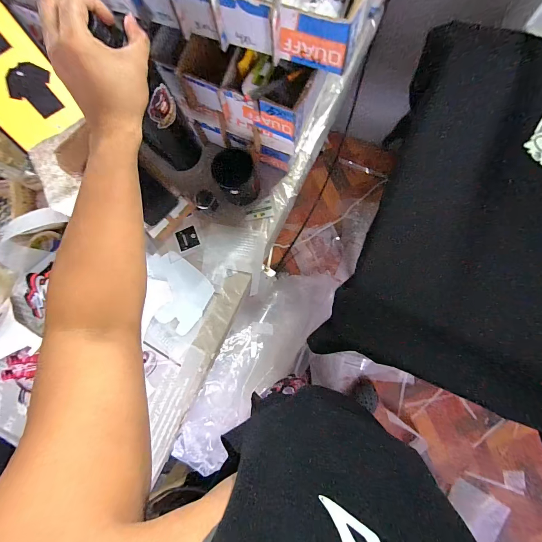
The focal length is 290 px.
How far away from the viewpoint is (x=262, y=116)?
0.45 m

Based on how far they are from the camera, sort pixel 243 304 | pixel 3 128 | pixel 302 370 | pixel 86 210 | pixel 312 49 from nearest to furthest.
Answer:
pixel 86 210 < pixel 312 49 < pixel 3 128 < pixel 243 304 < pixel 302 370

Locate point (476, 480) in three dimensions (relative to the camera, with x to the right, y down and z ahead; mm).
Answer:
(904, 920, 1294)

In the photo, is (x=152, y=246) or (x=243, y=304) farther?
(x=243, y=304)

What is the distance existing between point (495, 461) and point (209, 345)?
1.43m

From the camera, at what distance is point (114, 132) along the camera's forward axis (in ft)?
0.97

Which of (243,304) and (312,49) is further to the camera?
(243,304)

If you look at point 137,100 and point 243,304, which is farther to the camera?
point 243,304

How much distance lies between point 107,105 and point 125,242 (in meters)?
0.13

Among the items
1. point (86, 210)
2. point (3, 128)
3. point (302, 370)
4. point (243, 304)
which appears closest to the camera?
point (86, 210)

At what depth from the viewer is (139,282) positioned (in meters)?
0.32

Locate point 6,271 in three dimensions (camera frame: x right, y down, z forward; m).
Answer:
(-0.593, 0.001, 0.661)

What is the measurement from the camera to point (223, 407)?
27.69 inches

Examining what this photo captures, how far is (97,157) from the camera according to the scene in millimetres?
295

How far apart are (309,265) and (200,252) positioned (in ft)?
2.75

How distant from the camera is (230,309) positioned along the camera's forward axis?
61.9 cm

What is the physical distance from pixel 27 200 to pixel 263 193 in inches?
20.76

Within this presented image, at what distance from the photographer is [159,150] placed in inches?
19.74

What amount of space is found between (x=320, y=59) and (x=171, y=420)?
2.198 ft

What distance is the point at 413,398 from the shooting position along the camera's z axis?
50.73 inches

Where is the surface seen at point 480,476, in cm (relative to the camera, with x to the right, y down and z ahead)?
(91.9, 90.2, 129.3)

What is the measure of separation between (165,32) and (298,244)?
1.03 m

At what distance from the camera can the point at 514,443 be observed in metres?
1.22
